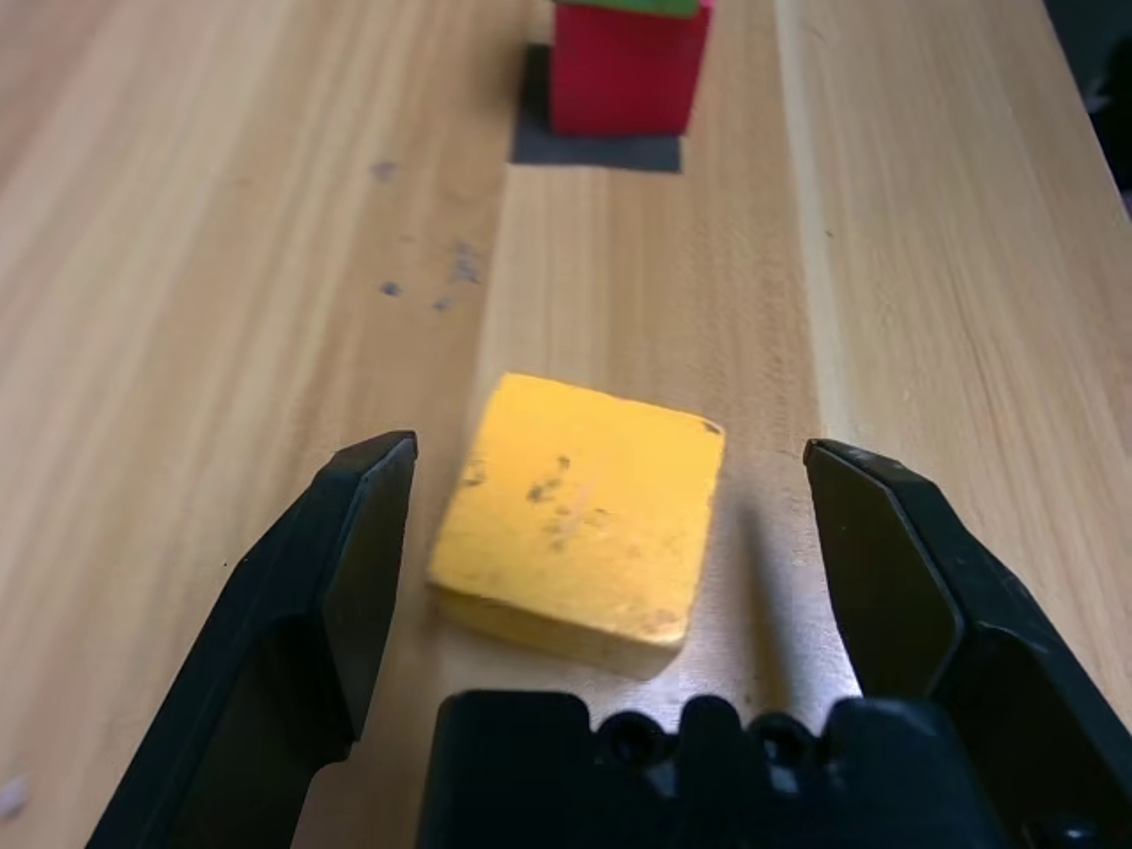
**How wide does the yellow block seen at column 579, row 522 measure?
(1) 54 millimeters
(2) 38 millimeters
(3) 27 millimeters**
2

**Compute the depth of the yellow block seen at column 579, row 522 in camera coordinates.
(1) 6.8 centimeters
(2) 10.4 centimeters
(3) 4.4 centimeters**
2

